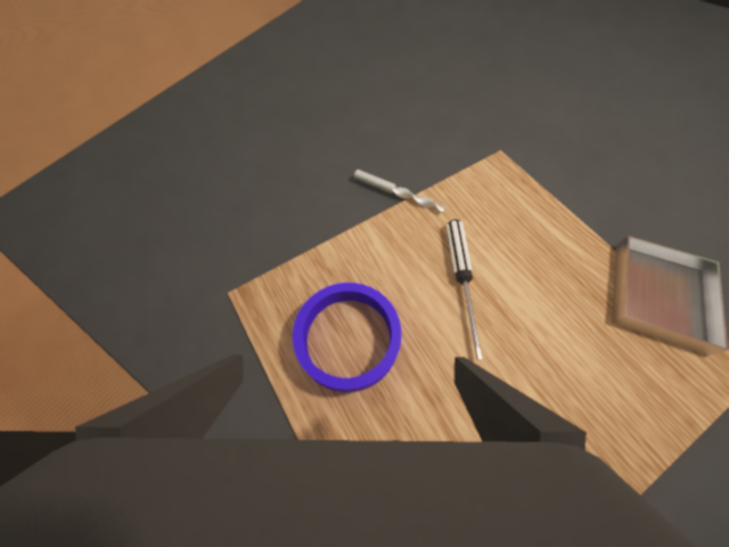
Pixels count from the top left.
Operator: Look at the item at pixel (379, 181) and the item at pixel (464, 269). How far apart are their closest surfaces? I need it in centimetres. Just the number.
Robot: 1.5
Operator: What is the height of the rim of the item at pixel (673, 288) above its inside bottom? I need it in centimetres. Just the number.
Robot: 1.6
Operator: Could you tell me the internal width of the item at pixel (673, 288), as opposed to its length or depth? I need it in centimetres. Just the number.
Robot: 7.8
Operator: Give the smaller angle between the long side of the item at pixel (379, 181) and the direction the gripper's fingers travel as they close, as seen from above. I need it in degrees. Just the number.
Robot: 28
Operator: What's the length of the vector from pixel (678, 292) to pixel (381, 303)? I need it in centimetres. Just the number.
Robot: 29.3
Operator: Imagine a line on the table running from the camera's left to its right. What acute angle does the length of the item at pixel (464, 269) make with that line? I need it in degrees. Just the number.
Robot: 88
